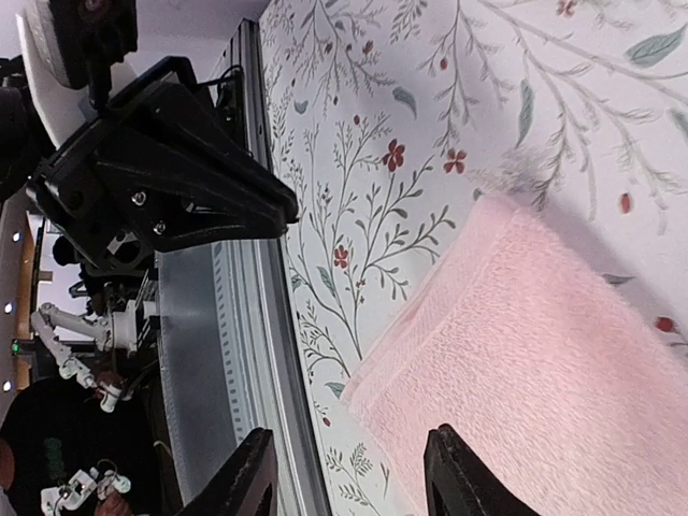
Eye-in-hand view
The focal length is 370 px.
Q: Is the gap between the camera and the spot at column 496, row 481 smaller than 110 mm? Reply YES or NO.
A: YES
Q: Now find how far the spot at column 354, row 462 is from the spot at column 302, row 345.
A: roughly 99 mm
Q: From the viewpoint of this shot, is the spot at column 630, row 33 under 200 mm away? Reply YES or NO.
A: YES
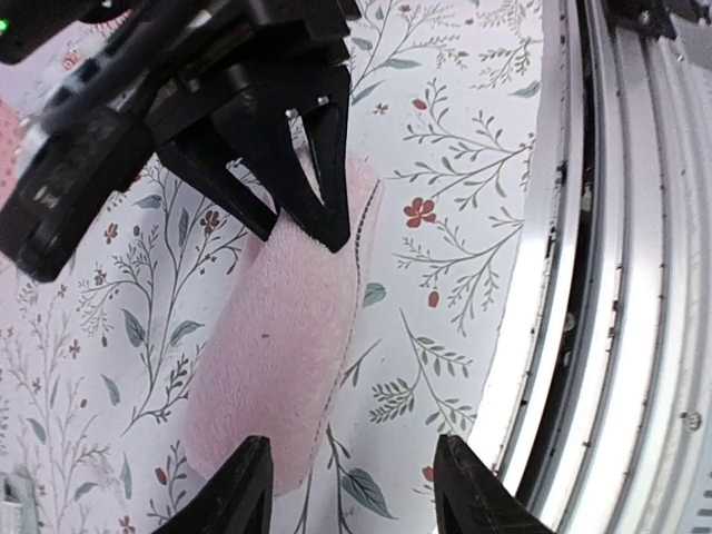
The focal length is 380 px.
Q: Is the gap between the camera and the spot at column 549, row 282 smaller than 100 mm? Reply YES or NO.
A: NO
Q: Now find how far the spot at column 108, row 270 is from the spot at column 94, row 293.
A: roughly 21 mm
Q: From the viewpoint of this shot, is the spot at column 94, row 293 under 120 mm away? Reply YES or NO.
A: NO
